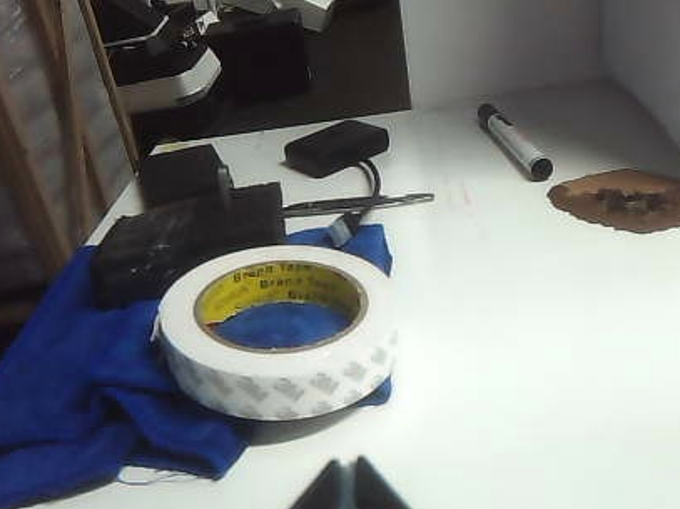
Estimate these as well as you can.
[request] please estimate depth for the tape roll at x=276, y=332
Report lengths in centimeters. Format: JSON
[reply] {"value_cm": 35.2}
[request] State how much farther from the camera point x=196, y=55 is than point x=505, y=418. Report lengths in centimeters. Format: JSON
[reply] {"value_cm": 245.0}
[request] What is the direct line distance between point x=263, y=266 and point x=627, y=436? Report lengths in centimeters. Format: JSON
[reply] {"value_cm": 18.5}
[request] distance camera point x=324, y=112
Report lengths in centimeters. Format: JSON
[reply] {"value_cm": 283.4}
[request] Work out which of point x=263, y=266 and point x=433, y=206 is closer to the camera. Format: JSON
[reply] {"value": "point x=263, y=266"}
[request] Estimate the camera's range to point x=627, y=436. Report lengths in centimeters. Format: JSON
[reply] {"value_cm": 30.2}
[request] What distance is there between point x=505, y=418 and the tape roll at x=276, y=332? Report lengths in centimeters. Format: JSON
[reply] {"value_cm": 11.0}
